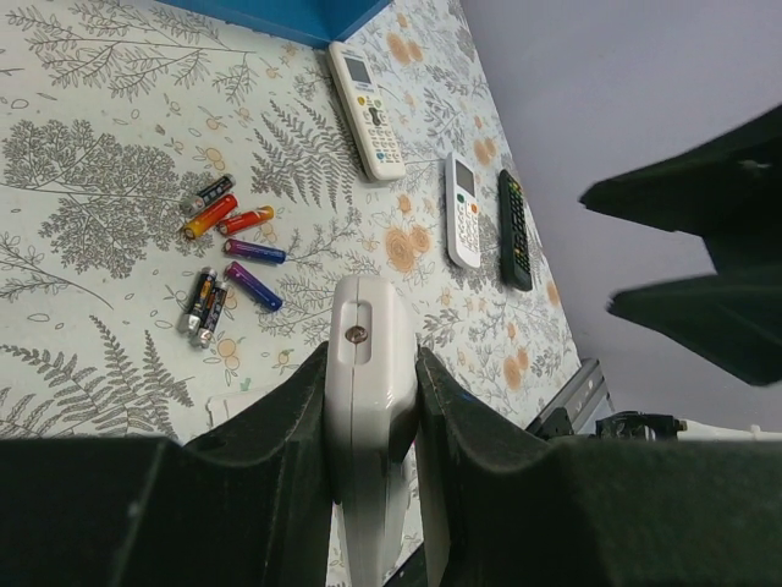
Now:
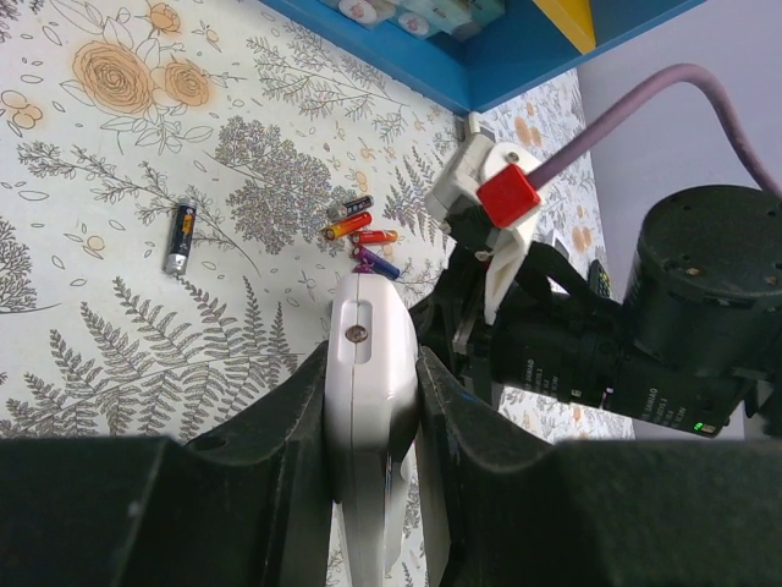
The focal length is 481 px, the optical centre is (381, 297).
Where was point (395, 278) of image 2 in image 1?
[284, 257]
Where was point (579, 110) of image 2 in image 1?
[458, 9]
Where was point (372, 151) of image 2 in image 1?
[220, 118]
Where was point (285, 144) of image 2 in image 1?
[102, 141]
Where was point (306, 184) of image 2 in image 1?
[144, 181]
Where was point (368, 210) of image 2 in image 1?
[230, 192]
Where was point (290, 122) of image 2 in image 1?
[102, 111]
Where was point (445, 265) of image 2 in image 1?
[339, 225]
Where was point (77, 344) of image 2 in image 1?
out of view
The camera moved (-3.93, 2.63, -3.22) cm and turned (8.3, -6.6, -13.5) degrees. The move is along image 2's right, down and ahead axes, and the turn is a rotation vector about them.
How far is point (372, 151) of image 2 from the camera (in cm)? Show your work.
Same point in image 1: (220, 118)
Lens distortion: small
With the camera's turn undone = (220, 118) rotated by (-8.3, 6.6, 13.5) degrees = (320, 173)
Shift in x = 320 - 372 = -52 px
Pixels from centre = 320 - 381 = -61 px
Depth = (focal length × move right - pixels from centre × move ahead) / shift = (481 × (-3.93) - (-61) × (-3.22)) / (-52) = (-1890.33 - 196.42) / (-52) = -2086.75 / (-52) = 40.1 cm
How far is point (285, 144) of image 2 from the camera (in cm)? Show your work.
Same point in image 1: (102, 141)
Lens distortion: small
With the camera's turn undone = (102, 141) rotated by (-8.3, 6.6, 13.5) degrees = (212, 172)
Shift in x = 212 - 285 = -73 px
Pixels from centre = 212 - 381 = -169 px
Depth = (focal length × move right - pixels from centre × move ahead) / shift = (481 × (-3.93) - (-169) × (-3.22)) / (-73) = (-1890.33 - 544.18) / (-73) = -2434.51 / (-73) = 33.3 cm
